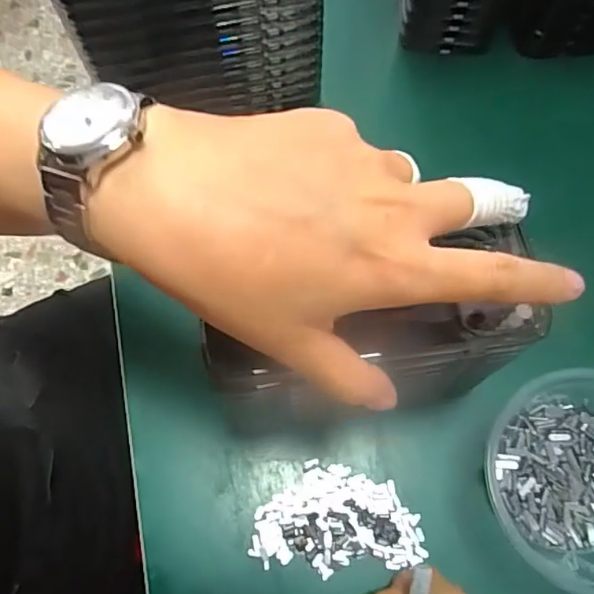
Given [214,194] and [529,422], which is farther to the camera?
[529,422]

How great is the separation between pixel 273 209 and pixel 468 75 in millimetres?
350

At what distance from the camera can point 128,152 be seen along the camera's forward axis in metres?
0.17

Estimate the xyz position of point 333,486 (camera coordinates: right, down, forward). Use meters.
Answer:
(0.020, 0.109, 0.305)

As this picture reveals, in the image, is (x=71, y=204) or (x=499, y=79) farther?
(x=499, y=79)

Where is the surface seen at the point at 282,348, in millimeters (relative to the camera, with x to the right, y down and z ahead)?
(-6, 19, 194)

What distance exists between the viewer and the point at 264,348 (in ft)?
0.64

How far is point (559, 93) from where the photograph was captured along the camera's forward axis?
45.4 centimetres

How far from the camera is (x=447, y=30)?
0.42m

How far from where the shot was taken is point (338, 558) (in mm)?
290

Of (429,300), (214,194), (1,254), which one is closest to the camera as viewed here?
(214,194)

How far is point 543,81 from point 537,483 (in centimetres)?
32.1

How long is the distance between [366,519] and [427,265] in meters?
0.17

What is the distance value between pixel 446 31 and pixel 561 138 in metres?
0.14

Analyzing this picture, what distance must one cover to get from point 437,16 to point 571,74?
12.1cm

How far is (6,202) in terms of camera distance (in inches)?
7.50

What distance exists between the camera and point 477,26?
16.32 inches

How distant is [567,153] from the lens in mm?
487

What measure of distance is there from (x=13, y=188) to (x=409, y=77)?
14.48 inches

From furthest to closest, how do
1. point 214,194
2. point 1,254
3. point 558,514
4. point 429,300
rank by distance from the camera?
point 1,254
point 558,514
point 429,300
point 214,194

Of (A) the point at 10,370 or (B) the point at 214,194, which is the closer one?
(B) the point at 214,194

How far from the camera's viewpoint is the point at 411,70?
1.513ft

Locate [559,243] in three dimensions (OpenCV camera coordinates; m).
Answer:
(0.252, -0.050, 0.528)
